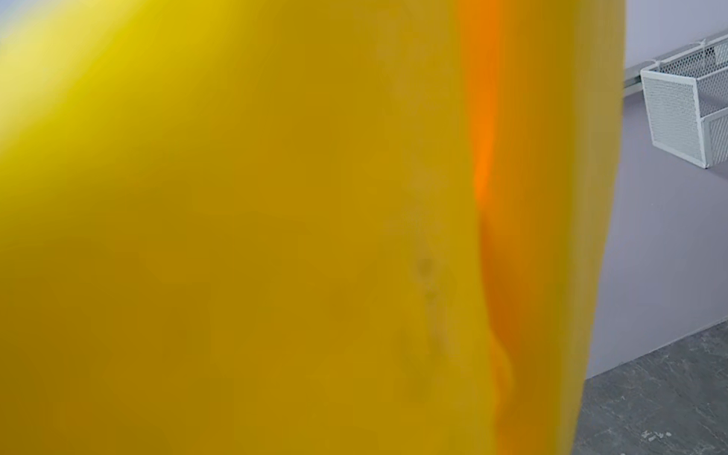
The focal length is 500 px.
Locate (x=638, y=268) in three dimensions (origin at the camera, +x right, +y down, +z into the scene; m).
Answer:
(0.426, 0.058, 0.704)

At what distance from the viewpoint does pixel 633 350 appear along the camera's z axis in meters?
0.719

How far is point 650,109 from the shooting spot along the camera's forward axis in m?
0.613

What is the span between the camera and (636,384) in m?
0.646

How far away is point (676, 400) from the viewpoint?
0.582m

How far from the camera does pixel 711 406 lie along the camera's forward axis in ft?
1.790

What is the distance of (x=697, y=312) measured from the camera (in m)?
0.704

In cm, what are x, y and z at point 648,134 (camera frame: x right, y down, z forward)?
(41.1, -13.0, 65.9)

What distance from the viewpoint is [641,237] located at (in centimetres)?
69.3

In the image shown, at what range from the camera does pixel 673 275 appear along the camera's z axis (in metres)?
0.699

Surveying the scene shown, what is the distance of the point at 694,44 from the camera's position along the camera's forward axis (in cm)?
61.2
